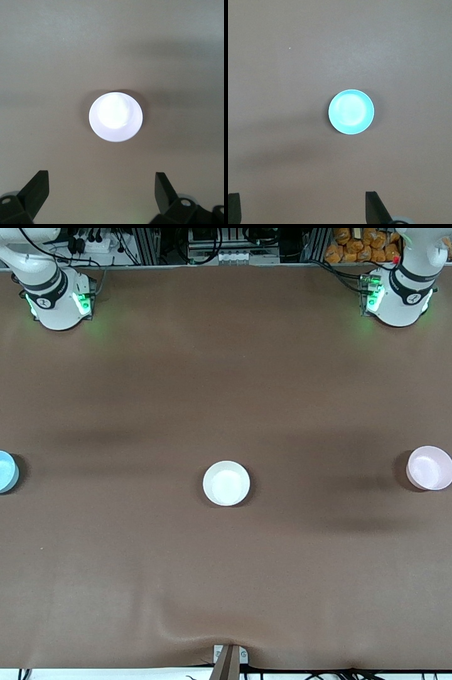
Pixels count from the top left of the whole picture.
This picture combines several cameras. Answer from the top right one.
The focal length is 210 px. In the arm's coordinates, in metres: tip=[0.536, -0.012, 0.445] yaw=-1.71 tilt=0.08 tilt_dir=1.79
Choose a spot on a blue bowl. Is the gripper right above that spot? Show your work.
Blue bowl: at (351, 111)
Spot straight below the gripper: (324, 116)
Error right in the image: about 0.078 m
Error up in the image: about 0.016 m
Image right, in the arm's axes = (cos(yaw), sin(yaw)) = (cos(-1.71), sin(-1.71)) = (-0.139, -0.990)
Image up, in the arm's axes = (-sin(yaw), cos(yaw)) = (0.990, -0.139)
Move = error right * image right + error up * image up = 0.078 * (-0.139, -0.990) + 0.016 * (0.990, -0.139) = (0.005, -0.079) m
Target = tip + move = (0.536, -0.012) + (0.005, -0.079) = (0.541, -0.091) m
Length of the move = sqrt(0.005^2 + (-0.079)^2) = 0.079 m
Lined up (within 0.02 m)? 0.079 >= 0.02, so no
